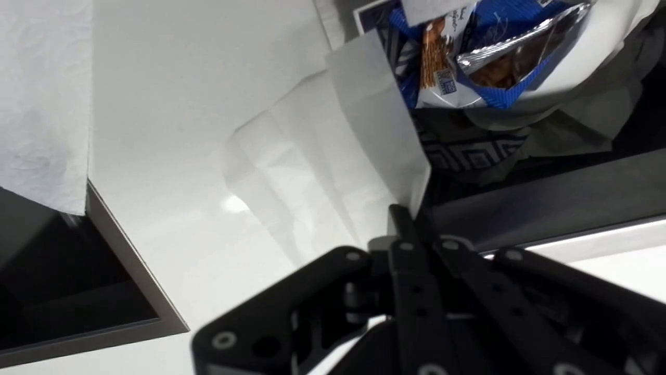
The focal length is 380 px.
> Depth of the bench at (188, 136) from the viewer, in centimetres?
approximately 22.8 centimetres
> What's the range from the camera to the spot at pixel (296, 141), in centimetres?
approximately 21.5 centimetres
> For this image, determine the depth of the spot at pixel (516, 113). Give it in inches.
approximately 14.4 inches
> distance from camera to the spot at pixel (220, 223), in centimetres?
approximately 25.3 centimetres
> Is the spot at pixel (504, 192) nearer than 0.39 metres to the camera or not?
yes
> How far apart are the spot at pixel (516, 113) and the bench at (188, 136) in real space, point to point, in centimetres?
approximately 29.9 centimetres
